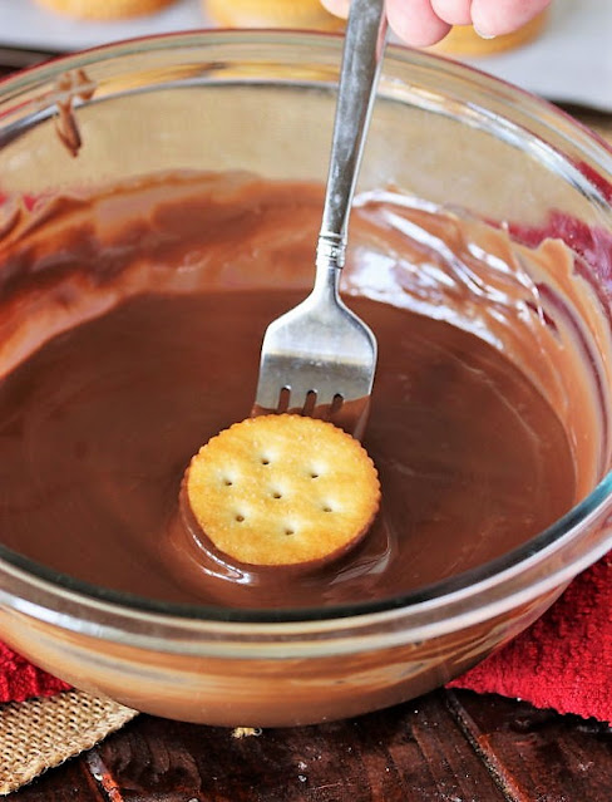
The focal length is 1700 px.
Prompt: How far is the round cracker near (284, 490) away from pixel (315, 143) (millimeters)? Tell me briefly.
Response: Just about 133 mm.

Prompt: Given pixel (383, 123) and the round cracker near (284, 490), return the one farther from the camera. Answer in a sentence.
Response: Pixel (383, 123) is deeper.

Prompt: How far back from the lens is pixel (554, 685) (millimeters)? Answer in a sentence.
Response: I'd estimate 394 mm.

